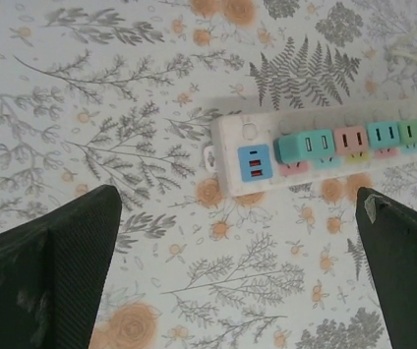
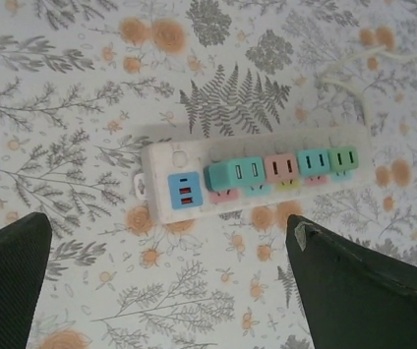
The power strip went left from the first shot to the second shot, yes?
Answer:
yes
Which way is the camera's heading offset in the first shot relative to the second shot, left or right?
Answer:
left
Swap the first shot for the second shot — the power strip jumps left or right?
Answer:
left
